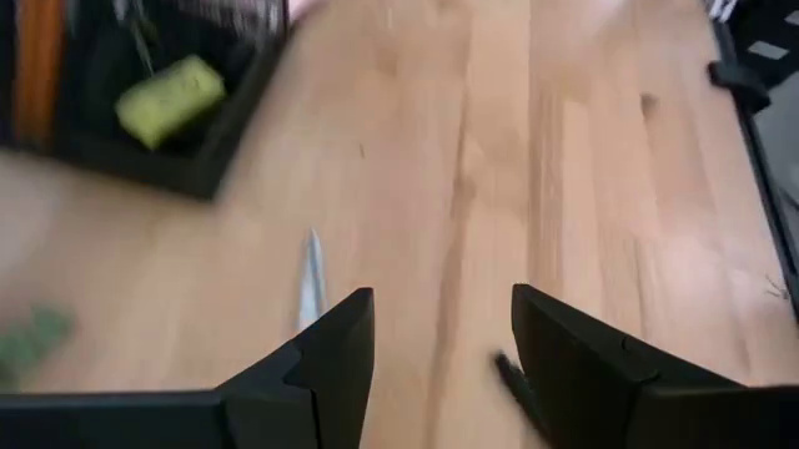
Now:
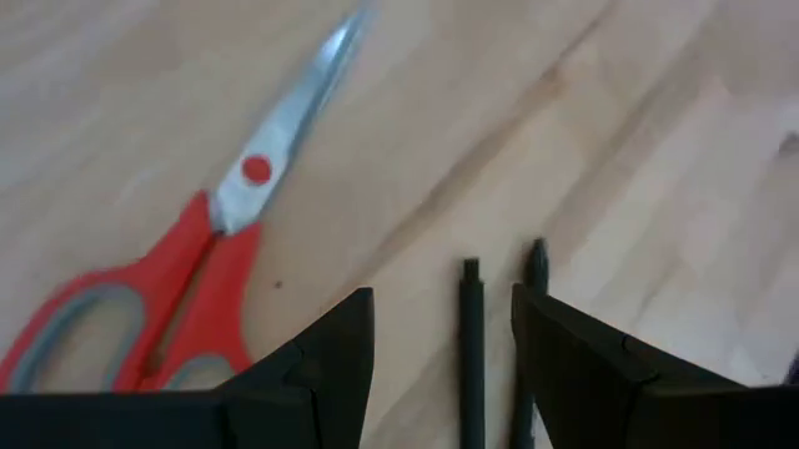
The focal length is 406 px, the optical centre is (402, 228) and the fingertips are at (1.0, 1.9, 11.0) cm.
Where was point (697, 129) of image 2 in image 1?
[579, 138]
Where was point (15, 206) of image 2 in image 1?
out of view
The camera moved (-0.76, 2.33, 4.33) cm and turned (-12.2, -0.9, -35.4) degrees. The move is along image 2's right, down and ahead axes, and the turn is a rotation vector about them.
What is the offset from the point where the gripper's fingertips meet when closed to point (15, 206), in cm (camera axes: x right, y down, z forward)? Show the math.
In image 1: out of view, so can't triangulate
Depth by eye ≈ 11.7 cm
Right of the camera ≈ -11.3 cm
Down from the camera ≈ -0.6 cm
From the fingertips = (right, down, depth) - fingertips = (-11.3, -0.6, 11.7) - (1.0, 1.9, 11.0) = (-12.3, -2.5, 0.7) cm
Between the fingers? no
